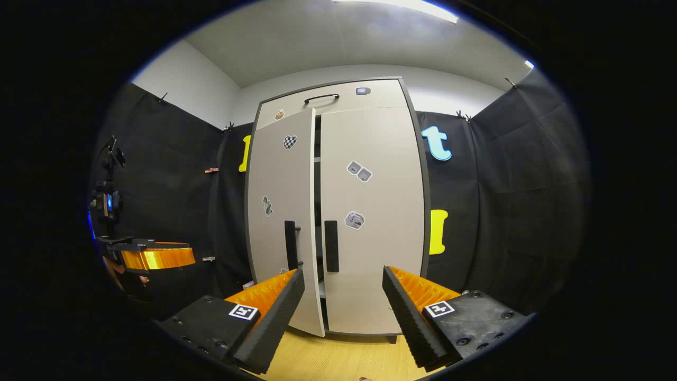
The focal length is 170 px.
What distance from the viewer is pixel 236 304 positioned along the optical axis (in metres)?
0.065

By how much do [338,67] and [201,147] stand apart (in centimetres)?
162.2

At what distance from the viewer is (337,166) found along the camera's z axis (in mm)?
390

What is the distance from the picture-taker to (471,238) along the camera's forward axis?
0.801 metres

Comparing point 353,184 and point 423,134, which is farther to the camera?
point 423,134

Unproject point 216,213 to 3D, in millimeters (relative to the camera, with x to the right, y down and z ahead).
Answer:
(-893, 152, 970)

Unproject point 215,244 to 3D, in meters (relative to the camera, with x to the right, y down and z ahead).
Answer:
(-0.909, 0.409, 0.935)

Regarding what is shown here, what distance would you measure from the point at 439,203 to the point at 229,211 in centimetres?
136.4

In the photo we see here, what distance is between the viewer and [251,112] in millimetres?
1402

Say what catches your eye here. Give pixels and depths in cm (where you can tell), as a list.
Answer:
- floor [338,360]
- tall cabinet [338,211]: 38.0 cm
- shoe cabinet [371,223]: 36.8 cm

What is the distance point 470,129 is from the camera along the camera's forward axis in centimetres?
87.6

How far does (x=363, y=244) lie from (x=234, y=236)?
101.1 centimetres

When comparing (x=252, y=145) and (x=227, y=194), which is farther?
(x=227, y=194)

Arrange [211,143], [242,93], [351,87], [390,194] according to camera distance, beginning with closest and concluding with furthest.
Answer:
[390,194] → [351,87] → [211,143] → [242,93]

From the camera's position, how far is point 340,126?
40.1 centimetres

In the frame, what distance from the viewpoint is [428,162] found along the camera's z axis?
2.973ft

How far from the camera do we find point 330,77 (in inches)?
52.04

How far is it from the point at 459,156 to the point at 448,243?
2.069 ft
